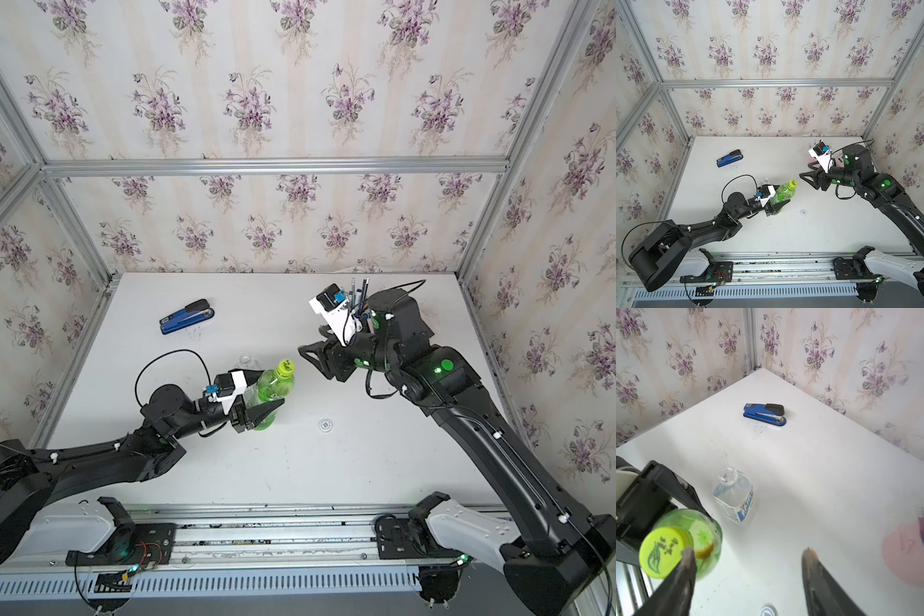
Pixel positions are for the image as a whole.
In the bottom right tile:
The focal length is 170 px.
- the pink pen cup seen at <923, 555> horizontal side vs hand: right
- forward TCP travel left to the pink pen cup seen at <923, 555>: 130 mm
